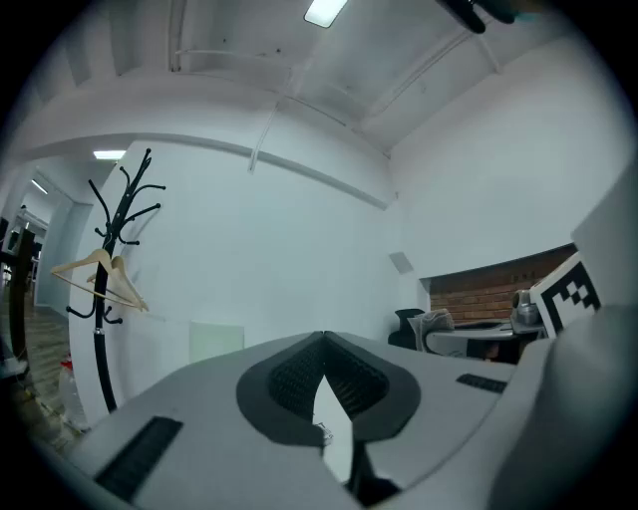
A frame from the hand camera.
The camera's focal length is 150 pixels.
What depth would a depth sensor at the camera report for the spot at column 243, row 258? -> 30.5 inches
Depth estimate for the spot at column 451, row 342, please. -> 4.8 inches
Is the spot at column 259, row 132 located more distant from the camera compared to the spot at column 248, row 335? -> Yes
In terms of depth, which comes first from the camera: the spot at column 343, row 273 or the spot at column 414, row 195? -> The spot at column 343, row 273
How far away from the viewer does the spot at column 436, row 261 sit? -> 41.7 inches
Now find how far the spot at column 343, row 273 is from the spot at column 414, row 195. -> 43.5 inches
